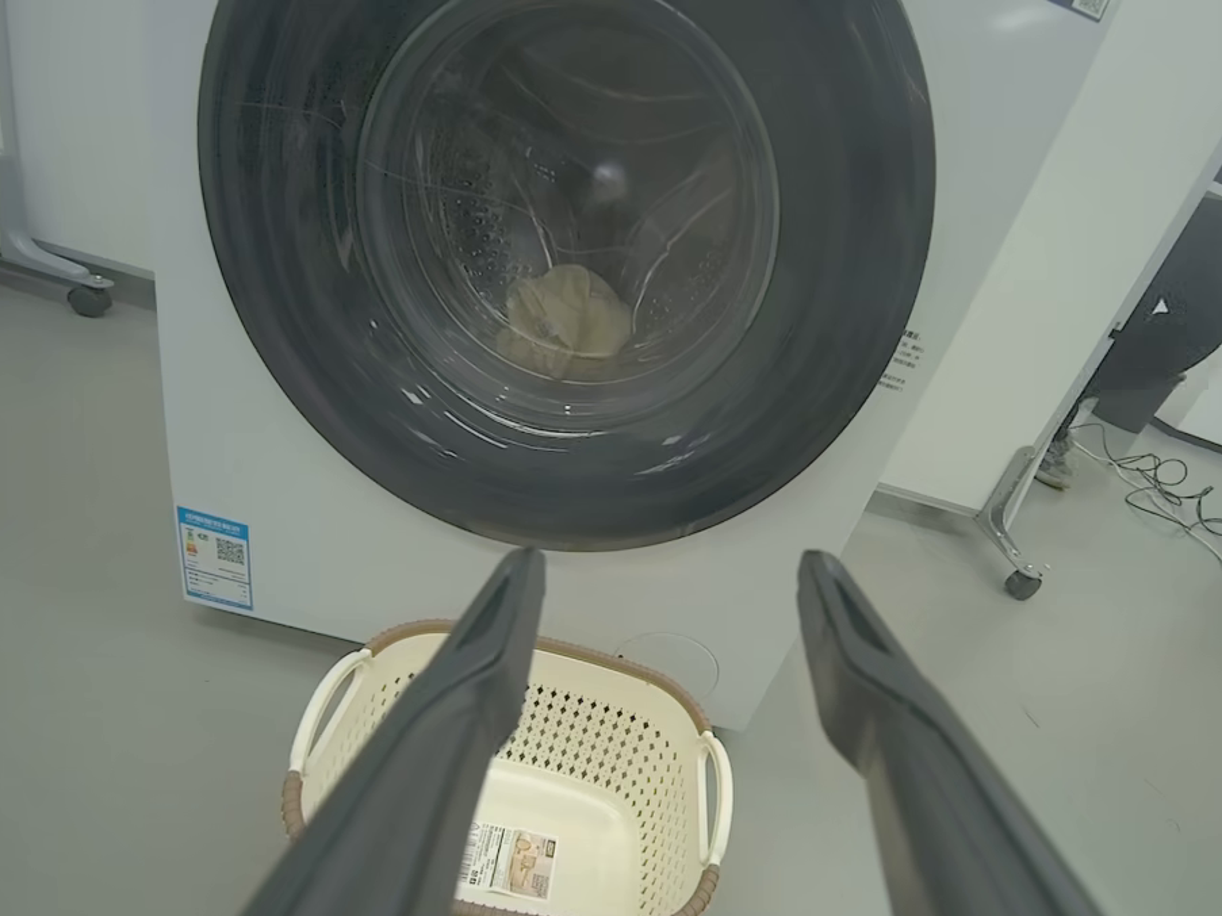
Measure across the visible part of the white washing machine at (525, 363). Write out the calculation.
Physical span ≈ 58.2 cm
Edge pixels: (163, 363), (934, 363)
Span in pixels = 934 - 163 = 771 px
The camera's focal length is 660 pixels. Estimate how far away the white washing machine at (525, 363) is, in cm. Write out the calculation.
Depth = focal length * physical span / span in pixels = 660 * 58.2 / 771 = 49.8 cm
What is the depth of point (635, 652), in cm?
62.3
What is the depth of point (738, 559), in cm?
56.7
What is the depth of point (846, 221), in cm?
41.4
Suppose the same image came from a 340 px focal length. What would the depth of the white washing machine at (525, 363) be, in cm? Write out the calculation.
Depth = focal length * physical span / span in pixels = 340 * 58.2 / 771 = 25.7 cm
